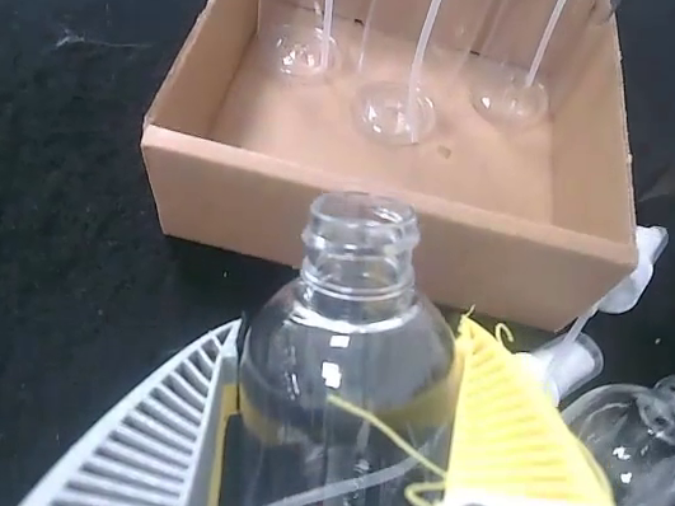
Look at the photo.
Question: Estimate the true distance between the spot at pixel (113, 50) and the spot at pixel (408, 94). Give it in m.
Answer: 0.145

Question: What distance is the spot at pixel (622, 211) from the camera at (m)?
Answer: 0.191

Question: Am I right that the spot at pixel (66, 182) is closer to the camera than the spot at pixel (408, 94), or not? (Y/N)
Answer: Y

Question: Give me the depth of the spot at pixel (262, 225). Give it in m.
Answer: 0.202

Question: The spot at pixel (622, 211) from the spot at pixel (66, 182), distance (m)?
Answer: 0.209

